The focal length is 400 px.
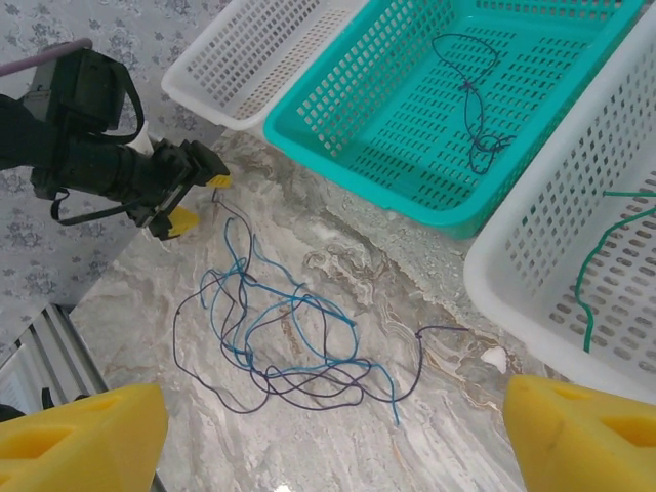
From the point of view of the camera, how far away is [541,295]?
0.32m

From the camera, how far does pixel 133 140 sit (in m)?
0.46

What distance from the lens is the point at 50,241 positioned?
599 millimetres

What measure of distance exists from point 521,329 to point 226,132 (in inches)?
21.73

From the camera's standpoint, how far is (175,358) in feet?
1.54

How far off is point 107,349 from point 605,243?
1.890 ft

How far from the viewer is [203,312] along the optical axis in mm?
486

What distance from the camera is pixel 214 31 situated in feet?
1.98

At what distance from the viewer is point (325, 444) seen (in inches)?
13.85

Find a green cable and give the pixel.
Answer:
[585, 264]

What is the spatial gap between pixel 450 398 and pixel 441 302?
0.08 m

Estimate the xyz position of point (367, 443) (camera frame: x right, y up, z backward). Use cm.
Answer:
(3.2, -16.7, -33.7)

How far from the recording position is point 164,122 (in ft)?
2.11

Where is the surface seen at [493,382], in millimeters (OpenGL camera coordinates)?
(131, -109, -318)

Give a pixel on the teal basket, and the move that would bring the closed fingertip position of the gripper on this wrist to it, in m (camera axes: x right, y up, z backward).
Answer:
(359, 133), offset (0.036, 0.175, -0.403)

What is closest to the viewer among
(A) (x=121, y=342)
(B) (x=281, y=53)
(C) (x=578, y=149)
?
(C) (x=578, y=149)

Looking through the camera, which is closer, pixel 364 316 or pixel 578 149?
pixel 578 149

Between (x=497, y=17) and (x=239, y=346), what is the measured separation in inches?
19.77

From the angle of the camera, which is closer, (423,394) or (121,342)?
(423,394)
